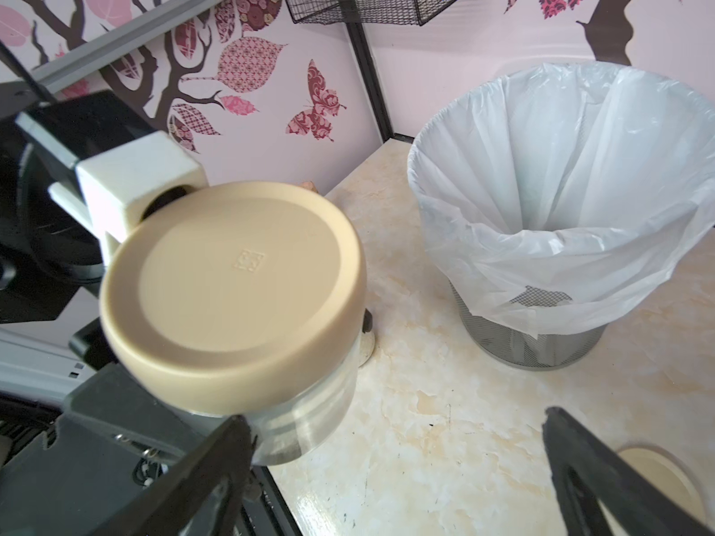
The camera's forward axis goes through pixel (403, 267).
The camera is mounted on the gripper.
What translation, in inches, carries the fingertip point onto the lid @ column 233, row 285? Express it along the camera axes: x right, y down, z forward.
(-2.1, -1.7, 0.0)
